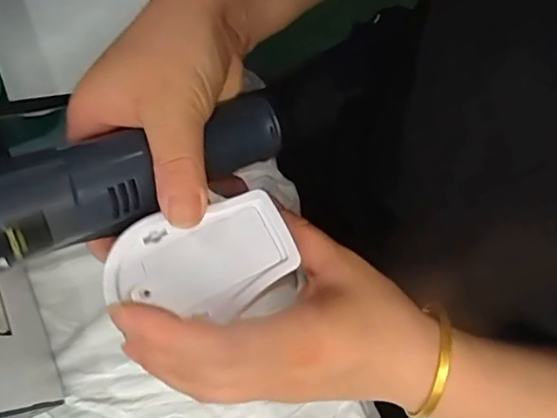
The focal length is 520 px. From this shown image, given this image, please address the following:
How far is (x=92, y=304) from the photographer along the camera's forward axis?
0.39 m

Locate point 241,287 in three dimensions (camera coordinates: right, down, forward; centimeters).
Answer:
(-1.7, 3.8, 25.5)

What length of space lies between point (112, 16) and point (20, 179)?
259 millimetres

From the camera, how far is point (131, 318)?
0.21 metres

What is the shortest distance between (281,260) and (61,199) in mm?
103

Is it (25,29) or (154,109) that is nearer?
(154,109)

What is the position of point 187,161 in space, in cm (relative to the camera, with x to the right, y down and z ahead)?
(-4.1, -2.2, 24.8)

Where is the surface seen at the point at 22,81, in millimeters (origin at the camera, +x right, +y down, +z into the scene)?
(-201, -99, 442)

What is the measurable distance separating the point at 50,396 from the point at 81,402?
0.065 feet

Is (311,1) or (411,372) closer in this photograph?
(411,372)

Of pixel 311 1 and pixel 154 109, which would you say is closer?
pixel 154 109

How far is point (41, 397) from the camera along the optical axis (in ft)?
1.17

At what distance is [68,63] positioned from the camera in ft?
1.47

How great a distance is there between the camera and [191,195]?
0.25 metres

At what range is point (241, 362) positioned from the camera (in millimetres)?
226

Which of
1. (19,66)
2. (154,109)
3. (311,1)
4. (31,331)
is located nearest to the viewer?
(154,109)

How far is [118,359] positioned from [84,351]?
2.5 cm

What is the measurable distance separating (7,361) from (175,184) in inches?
8.17

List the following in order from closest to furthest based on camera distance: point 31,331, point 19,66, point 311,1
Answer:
point 311,1 < point 31,331 < point 19,66

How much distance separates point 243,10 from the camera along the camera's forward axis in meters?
0.29

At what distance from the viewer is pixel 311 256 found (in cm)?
26.8

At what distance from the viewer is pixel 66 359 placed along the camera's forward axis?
370 mm

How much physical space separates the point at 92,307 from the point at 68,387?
56 millimetres
